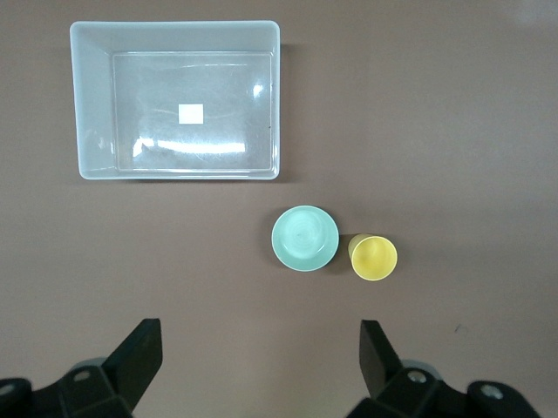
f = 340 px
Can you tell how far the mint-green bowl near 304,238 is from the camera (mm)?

The camera is 646 millimetres from the mint-green bowl near 304,238.

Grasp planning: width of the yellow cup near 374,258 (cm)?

7.8 centimetres or so.

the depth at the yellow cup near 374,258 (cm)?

The camera is 59.4 centimetres from the yellow cup near 374,258.

